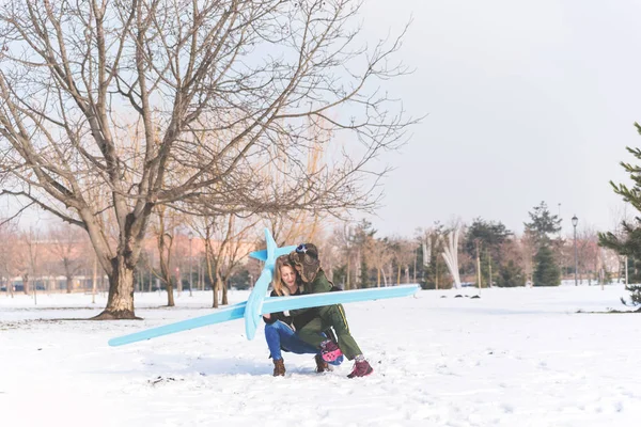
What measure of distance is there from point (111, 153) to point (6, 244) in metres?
40.9

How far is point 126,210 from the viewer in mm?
16531

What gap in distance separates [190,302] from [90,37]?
20.5m

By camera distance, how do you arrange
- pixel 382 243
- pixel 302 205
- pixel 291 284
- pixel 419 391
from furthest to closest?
pixel 382 243 → pixel 302 205 → pixel 291 284 → pixel 419 391

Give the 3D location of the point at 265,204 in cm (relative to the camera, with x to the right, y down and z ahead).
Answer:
(-117, -19, 1444)

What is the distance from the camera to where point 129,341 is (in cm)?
609

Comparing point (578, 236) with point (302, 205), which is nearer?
point (302, 205)

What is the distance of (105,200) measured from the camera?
87.1 feet

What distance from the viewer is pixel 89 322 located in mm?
15055

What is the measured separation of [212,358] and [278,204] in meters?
7.05

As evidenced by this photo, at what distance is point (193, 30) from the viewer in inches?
479

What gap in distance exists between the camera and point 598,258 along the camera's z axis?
6569 cm

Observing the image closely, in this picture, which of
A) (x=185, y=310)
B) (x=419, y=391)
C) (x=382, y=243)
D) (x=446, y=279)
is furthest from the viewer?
(x=382, y=243)

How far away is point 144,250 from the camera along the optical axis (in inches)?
2099

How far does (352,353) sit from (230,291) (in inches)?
1985

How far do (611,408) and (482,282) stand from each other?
50.3 m

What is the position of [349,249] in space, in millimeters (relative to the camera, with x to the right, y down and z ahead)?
(2122, 2585, 49094)

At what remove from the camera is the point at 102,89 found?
15094 millimetres

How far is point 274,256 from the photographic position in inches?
244

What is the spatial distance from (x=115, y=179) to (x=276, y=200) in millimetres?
3343

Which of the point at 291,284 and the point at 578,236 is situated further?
the point at 578,236

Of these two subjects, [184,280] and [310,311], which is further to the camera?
[184,280]

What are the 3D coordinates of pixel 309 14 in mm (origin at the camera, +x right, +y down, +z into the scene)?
(-225, -3992, 13617)
